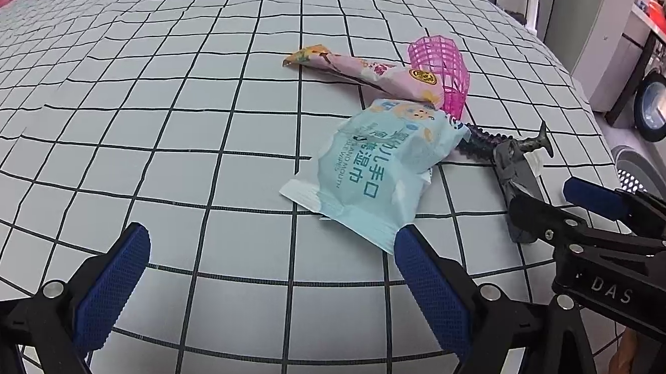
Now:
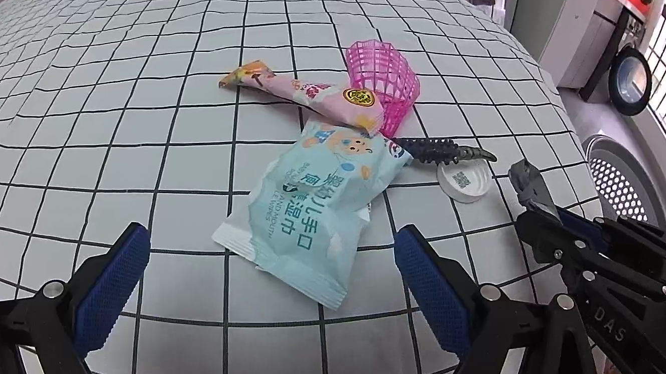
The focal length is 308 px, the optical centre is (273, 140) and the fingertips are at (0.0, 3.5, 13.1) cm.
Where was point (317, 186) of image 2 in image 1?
[385, 139]
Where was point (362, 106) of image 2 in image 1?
[426, 83]
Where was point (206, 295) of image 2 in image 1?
[269, 252]
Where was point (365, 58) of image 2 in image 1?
[432, 48]
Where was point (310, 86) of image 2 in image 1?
[378, 65]
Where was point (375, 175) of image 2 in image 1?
[437, 140]
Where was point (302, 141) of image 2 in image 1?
[369, 108]
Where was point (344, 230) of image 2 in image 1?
[408, 180]
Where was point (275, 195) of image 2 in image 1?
[345, 147]
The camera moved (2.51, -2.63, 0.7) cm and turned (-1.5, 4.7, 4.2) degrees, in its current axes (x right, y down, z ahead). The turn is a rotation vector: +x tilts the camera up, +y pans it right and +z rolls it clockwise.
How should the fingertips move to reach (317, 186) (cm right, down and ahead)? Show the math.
Same point in image 1: (385, 139)
Lens distortion: small
With the camera's turn undone = (385, 139) rotated by (1.5, -4.7, -4.2) degrees = (357, 124)
Parallax in y = 124 - 186 = -62 px
Pixels from centre = 124 - 140 = -16 px
Depth = (focal length * move down - pixels from centre * move ahead) / parallax = (308 * (-2.63) - (-16) * 0.7) / (-62) = (-810.04 - (-11.2)) / (-62) = -798.84 / (-62) = 12.9 cm
Right of the camera = (x - centre x) * depth / focal length = (317 - 273) * 12.9 / 308 = 1.8 cm
Down from the camera = (y - centre y) * depth / focal length = (186 - 140) * 12.9 / 308 = 1.9 cm
From the fingertips = (right, down, depth) - fingertips = (1.8, 1.9, 12.9) - (0.0, 3.5, 13.1) = (1.8, -1.6, -0.2) cm
Would the fingertips close on that exact spot? maybe
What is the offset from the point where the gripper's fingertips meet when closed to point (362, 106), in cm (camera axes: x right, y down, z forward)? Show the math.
Same point in image 1: (426, 83)
Lens distortion: too large to triangulate
Estimated depth: about 16.7 cm
Right of the camera: about 5.0 cm
Down from the camera: about -1.9 cm
From the fingertips = (right, down, depth) - fingertips = (5.0, -1.9, 16.7) - (0.0, 3.5, 13.1) = (5.0, -5.4, 3.6) cm
Would the fingertips close on that exact spot? no
